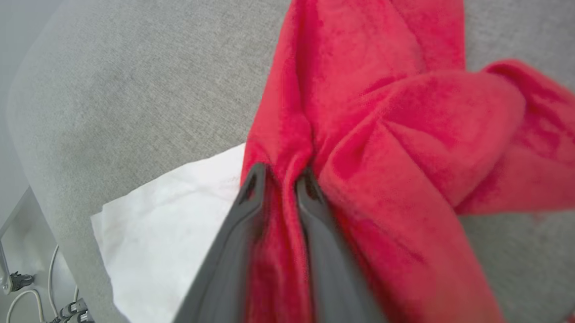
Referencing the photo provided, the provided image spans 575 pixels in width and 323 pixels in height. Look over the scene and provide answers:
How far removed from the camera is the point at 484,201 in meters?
0.091

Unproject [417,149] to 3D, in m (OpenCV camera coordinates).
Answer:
(0.047, -0.004, 0.089)

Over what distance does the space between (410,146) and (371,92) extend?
0.029 meters

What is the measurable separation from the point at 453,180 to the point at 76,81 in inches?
12.47

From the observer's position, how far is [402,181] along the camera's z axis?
8.3cm

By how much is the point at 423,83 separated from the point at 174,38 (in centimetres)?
18.0

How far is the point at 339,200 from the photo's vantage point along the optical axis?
0.083 meters

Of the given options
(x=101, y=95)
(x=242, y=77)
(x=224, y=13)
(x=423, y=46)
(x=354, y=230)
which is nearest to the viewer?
(x=354, y=230)

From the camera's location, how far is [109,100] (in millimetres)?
195

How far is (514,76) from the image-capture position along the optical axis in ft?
0.303

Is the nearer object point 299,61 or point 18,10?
point 299,61

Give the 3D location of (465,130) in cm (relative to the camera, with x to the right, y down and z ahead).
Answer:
(6.5, -1.1, 8.9)

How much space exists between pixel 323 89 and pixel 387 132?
0.140 ft

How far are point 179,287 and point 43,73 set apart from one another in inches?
12.91

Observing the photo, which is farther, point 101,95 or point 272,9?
point 101,95

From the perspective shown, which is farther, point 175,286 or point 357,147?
point 175,286

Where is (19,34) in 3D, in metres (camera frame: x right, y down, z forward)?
(-0.573, -0.270, 0.448)

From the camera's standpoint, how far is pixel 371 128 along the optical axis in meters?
0.094

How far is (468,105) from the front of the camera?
0.293ft

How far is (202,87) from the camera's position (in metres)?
0.159

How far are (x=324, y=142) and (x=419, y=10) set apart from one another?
87 millimetres

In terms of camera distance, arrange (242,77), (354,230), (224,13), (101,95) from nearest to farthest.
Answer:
(354,230)
(242,77)
(224,13)
(101,95)

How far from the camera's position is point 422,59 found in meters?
0.109
